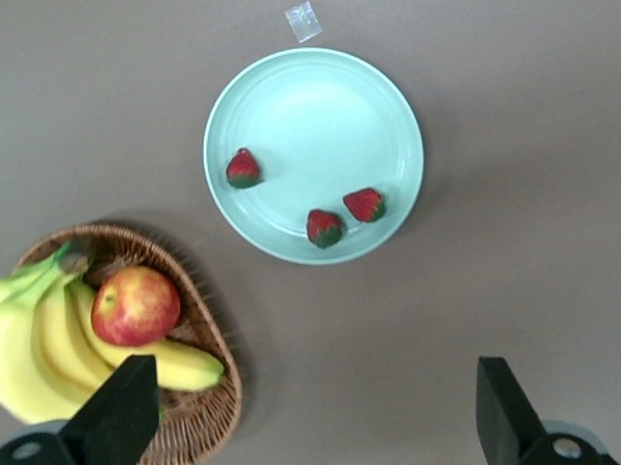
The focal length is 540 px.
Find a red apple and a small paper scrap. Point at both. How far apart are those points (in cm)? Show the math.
Red apple: at (136, 306), depth ≈ 47.8 cm
Small paper scrap: at (303, 23), depth ≈ 47.8 cm
Offset in the image plane ≈ 29.2 cm
Depth offset = 47.8 - 47.8 = 0.0 cm
Total distance = sqrt(offset in the image plane^2 + depth offset^2) = sqrt(29.2^2 + 0.0^2) = 29.2 cm
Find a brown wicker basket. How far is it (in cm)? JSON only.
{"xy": [189, 423], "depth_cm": 57.5}
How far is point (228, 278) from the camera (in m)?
0.54
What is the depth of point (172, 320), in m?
0.51
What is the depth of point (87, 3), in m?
0.49
